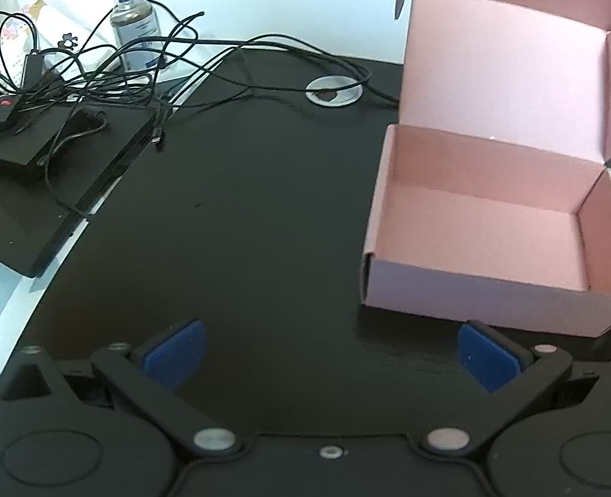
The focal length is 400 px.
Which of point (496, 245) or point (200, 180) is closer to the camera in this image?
point (496, 245)

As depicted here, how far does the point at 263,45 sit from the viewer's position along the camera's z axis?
0.469 meters

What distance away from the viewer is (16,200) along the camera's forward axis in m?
0.342

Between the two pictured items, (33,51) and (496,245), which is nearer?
(496,245)

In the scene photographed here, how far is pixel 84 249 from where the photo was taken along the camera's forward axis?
0.297m

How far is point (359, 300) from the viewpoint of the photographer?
0.843 feet

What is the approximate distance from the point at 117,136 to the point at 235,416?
0.323 meters

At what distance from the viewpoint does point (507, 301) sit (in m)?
0.205

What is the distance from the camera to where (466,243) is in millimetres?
272

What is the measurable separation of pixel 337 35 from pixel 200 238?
0.318m

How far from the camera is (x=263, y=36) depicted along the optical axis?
1.444 ft

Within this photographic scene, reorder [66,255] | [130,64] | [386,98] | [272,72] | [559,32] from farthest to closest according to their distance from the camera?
[130,64]
[272,72]
[386,98]
[66,255]
[559,32]

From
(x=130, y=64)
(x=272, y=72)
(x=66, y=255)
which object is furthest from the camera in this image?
(x=130, y=64)

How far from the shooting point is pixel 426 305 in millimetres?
233

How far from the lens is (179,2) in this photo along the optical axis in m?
0.468

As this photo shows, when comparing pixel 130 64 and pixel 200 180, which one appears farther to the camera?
pixel 130 64

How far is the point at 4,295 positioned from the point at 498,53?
47.0cm

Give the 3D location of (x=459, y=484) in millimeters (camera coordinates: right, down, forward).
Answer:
(22, 35, 48)

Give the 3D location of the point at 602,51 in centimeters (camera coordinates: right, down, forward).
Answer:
(21.4, -14.2, 20.4)

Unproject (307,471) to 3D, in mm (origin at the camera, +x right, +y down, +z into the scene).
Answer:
(0, 33, 53)

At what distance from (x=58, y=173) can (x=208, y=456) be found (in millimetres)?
408

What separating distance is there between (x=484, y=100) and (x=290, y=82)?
0.238 metres

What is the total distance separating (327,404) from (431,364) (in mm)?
67
